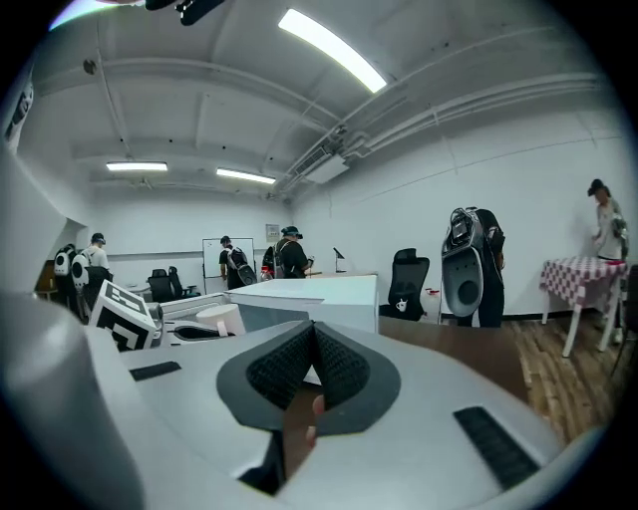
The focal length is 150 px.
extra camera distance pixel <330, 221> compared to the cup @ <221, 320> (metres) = 3.32
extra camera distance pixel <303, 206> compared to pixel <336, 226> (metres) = 0.91
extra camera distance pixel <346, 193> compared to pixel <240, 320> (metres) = 2.89
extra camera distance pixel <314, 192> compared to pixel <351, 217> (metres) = 0.87
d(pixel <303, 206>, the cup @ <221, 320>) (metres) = 4.33
